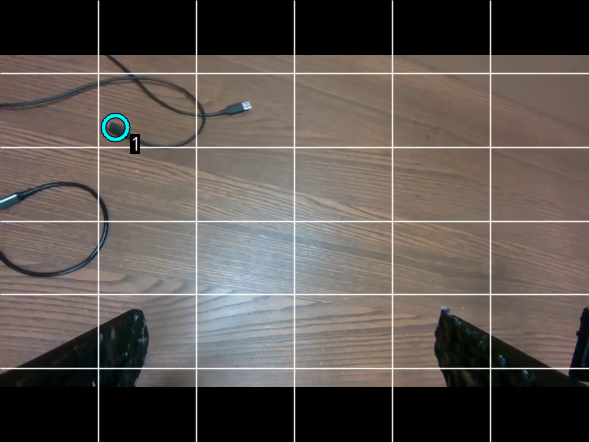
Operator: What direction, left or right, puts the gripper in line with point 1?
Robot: left
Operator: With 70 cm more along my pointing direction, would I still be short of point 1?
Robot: no
